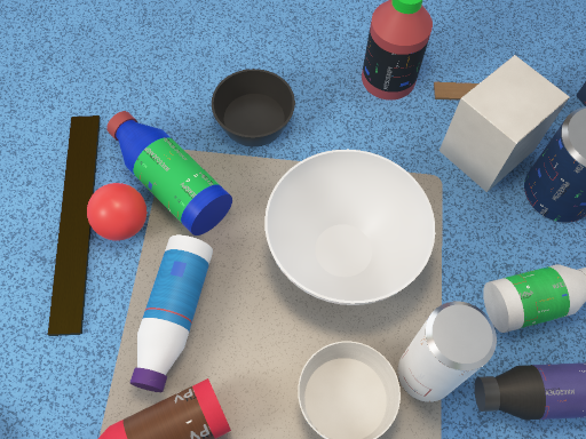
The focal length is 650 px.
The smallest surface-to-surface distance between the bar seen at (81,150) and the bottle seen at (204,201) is 1.0 inches.
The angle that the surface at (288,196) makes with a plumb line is 29 deg.
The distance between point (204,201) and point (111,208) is 3.4 inches.
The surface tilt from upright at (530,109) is 90 deg.
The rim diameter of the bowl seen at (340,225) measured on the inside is 6.0 inches.
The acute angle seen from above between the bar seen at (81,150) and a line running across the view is 87 deg.
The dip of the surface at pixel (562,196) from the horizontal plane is 90 deg.
